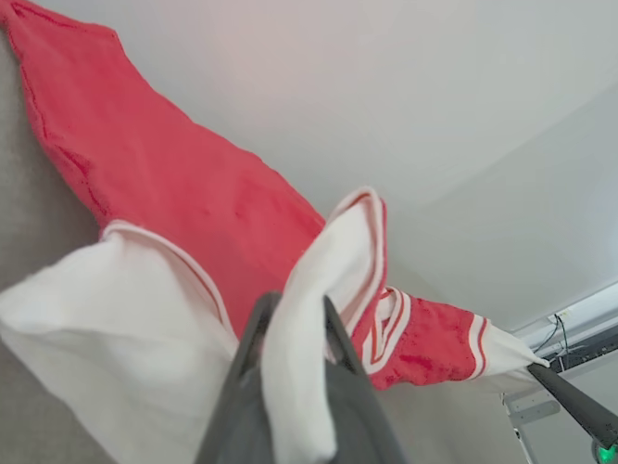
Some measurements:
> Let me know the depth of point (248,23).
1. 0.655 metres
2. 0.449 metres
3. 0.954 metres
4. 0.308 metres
2.
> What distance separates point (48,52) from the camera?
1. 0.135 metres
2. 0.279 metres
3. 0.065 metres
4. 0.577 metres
2.
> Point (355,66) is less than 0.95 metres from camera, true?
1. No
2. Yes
2.
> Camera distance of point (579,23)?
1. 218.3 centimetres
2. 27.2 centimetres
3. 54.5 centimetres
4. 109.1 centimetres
3.
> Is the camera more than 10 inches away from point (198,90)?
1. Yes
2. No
1.
